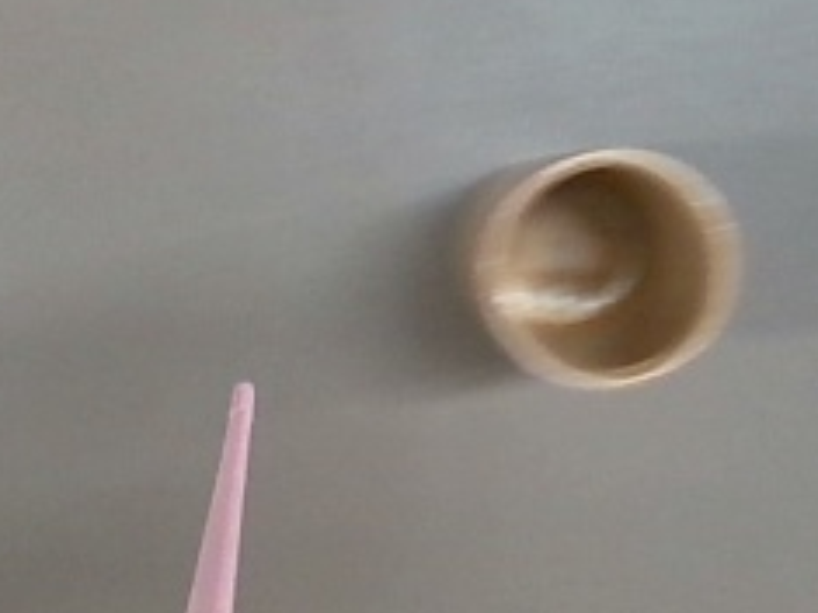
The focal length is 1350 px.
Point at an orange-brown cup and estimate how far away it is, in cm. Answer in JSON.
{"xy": [603, 269], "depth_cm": 55.0}
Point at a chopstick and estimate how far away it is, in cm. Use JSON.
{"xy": [207, 565], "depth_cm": 20.8}
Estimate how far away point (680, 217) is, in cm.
46.5
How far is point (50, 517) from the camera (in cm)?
59.0
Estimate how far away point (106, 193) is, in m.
0.576
